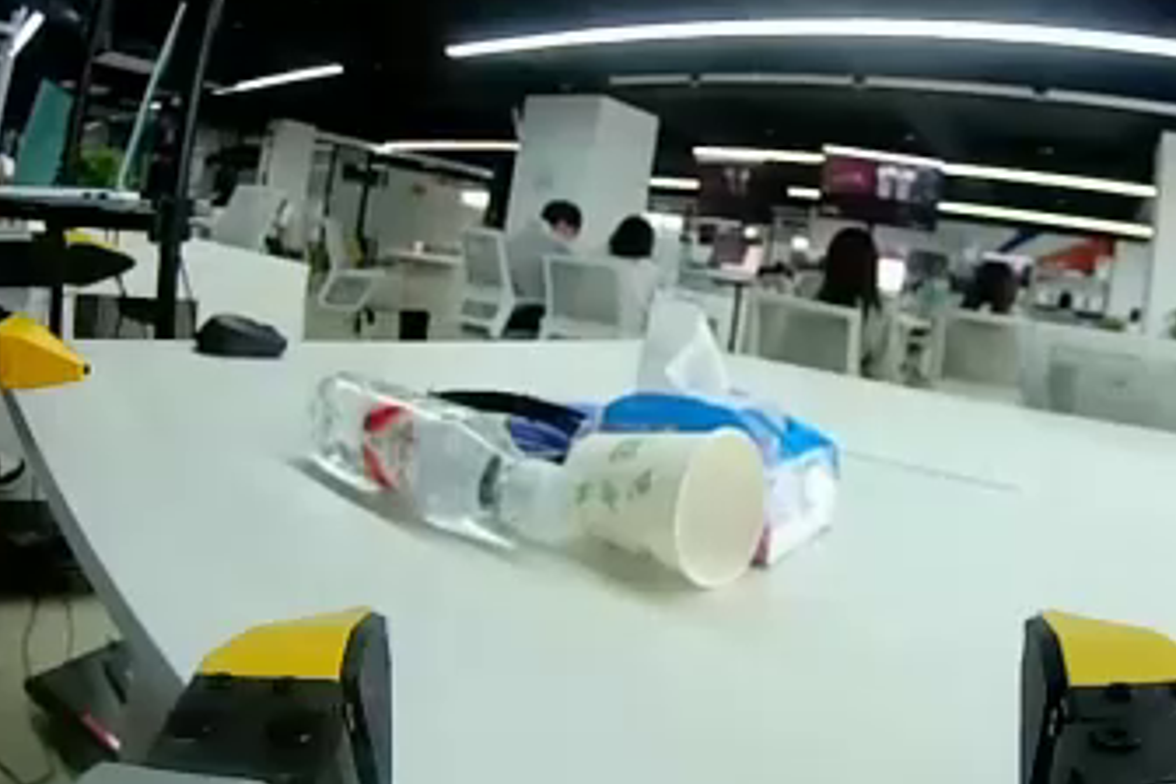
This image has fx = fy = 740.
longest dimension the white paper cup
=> 9.1cm
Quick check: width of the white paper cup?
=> 6.0cm
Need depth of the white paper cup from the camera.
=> 32.6cm
